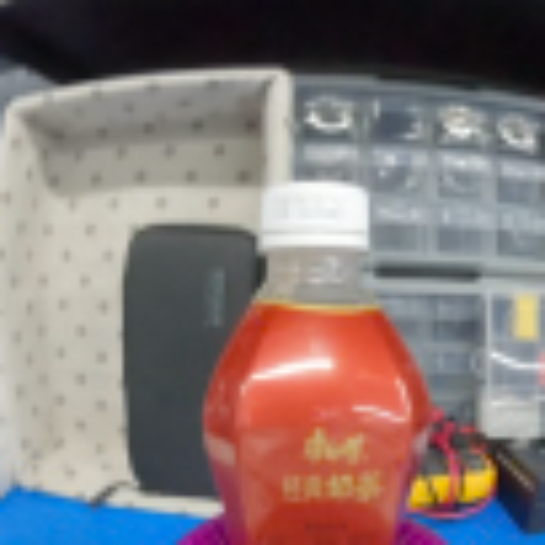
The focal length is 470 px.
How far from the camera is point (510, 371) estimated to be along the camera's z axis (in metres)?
0.360

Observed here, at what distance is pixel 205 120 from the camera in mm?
401

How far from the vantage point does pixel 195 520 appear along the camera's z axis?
335 millimetres

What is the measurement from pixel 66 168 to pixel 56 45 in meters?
0.162

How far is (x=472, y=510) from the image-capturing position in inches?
12.63

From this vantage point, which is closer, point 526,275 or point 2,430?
point 2,430

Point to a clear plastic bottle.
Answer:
(323, 478)

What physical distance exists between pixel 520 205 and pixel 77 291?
439mm

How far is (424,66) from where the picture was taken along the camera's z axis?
20.15 inches

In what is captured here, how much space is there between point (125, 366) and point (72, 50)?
0.379m

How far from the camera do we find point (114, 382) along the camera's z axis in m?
0.426

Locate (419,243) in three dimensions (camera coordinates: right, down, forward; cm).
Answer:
(13.6, -2.9, 42.1)

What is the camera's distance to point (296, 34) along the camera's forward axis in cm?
45.4

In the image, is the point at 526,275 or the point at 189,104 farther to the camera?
the point at 526,275

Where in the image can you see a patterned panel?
(72, 307)

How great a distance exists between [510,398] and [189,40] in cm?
48.8

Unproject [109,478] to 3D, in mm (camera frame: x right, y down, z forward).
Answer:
(-153, 183, 380)

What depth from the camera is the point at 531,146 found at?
40.6 centimetres

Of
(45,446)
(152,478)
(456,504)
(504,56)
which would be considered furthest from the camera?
(504,56)
